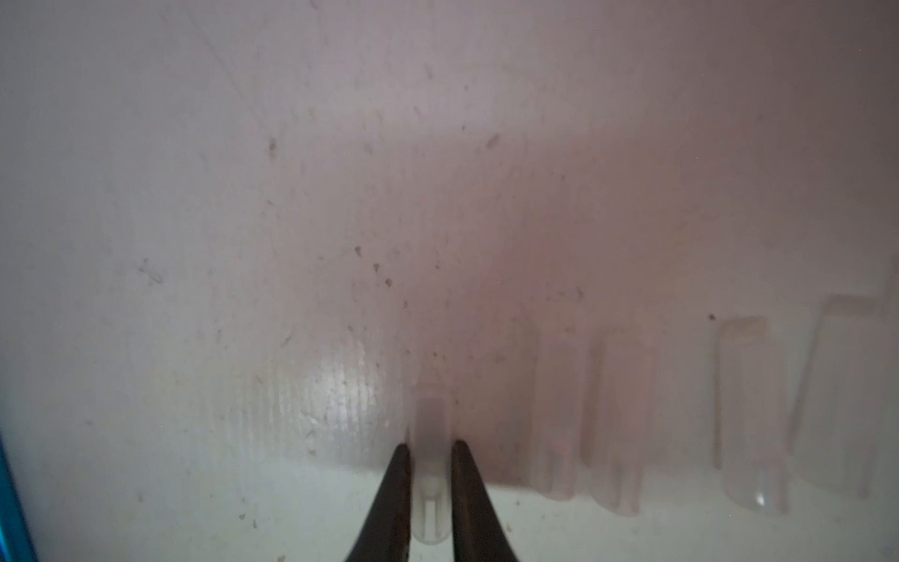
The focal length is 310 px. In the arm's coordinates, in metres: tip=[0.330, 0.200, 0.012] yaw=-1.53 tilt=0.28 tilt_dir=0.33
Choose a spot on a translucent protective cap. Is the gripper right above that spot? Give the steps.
Translucent protective cap: pixel (431, 427)
Going straight down, the gripper lands at: (436, 458)
Gap right in the image ~ -0.002 m
Gap up in the image ~ 0.010 m
Image right, in the arm's axes = (cos(yaw), sin(yaw)) = (cos(-1.53), sin(-1.53)) = (0.041, -0.999)
Image up, in the arm's axes = (-sin(yaw), cos(yaw)) = (0.999, 0.041)
Move = gap right * image right + gap up * image up = -0.002 * (0.041, -0.999) + 0.010 * (0.999, 0.041) = (0.010, 0.002) m
Goal = tip + move = (0.330, 0.200) + (0.010, 0.002) = (0.340, 0.202) m
Distance to move = sqrt(0.010**2 + 0.002**2) = 0.010 m
Lined up (within 0.02 m)? 0.010 < 0.02, so yes
